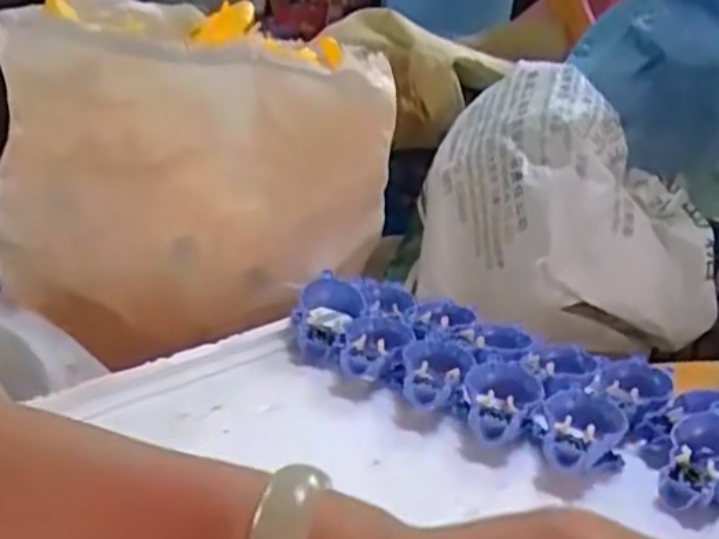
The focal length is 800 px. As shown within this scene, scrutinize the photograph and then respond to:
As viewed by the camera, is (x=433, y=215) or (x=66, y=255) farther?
(x=433, y=215)

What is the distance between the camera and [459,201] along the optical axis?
1.02 metres

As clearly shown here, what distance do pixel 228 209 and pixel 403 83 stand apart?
0.42 m

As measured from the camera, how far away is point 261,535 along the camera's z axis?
27.6cm

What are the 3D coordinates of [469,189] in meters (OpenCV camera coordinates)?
(0.140, -0.103, 1.023)

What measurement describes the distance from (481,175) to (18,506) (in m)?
0.81

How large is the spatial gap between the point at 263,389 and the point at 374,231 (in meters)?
0.38

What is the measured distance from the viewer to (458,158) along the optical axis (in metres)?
1.04

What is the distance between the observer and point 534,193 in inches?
38.02

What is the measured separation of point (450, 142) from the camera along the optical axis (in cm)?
106.9

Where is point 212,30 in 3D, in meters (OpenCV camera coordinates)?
(-0.178, -0.289, 0.979)

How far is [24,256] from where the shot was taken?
2.980 feet

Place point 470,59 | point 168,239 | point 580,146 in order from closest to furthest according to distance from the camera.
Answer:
1. point 168,239
2. point 580,146
3. point 470,59

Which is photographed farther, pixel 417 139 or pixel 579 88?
pixel 417 139

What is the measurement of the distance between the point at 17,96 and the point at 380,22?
2.236ft

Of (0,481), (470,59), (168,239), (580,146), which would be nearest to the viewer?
(0,481)

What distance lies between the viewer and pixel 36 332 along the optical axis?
2.365ft

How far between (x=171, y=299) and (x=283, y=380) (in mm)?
263

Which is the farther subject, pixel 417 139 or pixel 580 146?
pixel 417 139

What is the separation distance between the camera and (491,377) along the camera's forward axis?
0.66 meters

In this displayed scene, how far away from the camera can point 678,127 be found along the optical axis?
1193 mm

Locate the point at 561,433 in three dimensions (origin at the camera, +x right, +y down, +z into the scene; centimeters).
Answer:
(14.7, 12.0, 58.3)

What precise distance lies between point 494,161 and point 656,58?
13.23 inches
